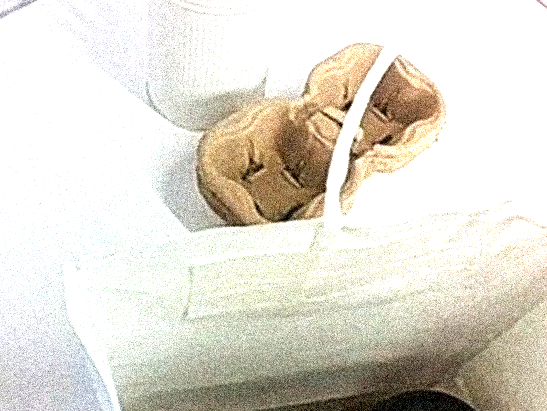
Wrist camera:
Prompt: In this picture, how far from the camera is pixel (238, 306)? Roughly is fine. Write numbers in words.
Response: twenty-one centimetres

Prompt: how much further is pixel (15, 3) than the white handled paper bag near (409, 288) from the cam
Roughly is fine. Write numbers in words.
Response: thirty-six centimetres

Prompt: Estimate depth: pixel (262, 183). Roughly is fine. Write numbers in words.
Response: forty-seven centimetres

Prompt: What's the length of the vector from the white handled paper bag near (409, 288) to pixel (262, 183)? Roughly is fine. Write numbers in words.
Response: twenty-five centimetres

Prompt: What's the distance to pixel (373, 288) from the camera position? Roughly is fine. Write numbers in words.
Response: twenty-three centimetres

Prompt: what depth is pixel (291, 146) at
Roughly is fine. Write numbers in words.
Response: forty-eight centimetres

